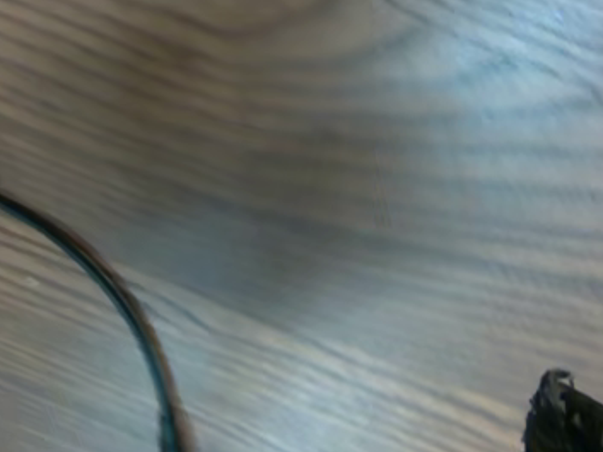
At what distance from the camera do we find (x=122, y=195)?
0.208m

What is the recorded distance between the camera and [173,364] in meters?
0.231

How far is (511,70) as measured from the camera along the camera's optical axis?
185 millimetres

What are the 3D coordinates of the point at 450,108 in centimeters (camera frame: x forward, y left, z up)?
(19.0, -5.0, 4.0)

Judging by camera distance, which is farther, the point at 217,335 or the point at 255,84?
the point at 217,335

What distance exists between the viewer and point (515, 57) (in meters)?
0.183

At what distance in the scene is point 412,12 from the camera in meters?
0.181

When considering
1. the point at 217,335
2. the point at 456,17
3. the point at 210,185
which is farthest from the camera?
the point at 217,335

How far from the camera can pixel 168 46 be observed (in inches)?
7.41

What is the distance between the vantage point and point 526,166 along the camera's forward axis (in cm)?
19.5

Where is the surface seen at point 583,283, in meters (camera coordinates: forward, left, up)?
(0.207, -0.101, -0.021)

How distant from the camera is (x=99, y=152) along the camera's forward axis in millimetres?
202

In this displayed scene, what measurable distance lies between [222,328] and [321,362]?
0.138 feet

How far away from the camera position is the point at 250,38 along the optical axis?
186mm

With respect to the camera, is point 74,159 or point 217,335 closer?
point 74,159

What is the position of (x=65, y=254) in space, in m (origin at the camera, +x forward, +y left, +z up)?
(0.217, 0.095, -0.012)

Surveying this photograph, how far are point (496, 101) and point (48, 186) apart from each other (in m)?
0.166

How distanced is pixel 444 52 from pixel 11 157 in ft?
0.535

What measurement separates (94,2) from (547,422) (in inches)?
7.13

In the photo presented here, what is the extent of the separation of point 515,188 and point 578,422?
4.87 inches

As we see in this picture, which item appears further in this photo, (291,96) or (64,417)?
(64,417)

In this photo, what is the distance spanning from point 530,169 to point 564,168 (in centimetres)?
1.1

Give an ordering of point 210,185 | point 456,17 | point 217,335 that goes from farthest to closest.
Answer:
point 217,335, point 210,185, point 456,17
